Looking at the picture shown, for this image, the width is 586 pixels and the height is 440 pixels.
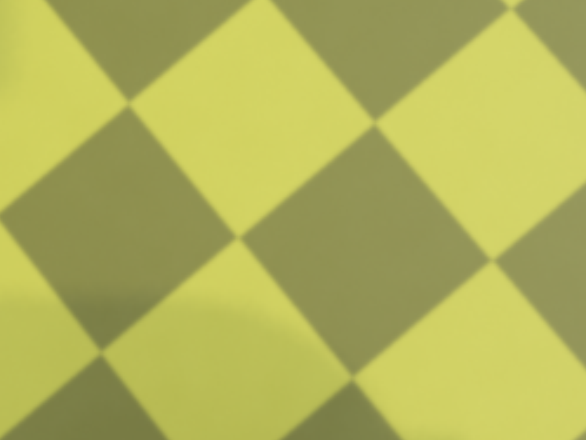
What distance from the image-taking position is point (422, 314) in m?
0.12

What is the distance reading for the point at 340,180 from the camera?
0.12 m

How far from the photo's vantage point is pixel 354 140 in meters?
0.12

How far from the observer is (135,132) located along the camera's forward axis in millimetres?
121

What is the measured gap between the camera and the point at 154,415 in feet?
0.39

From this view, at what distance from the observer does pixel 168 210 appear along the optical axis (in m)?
0.12
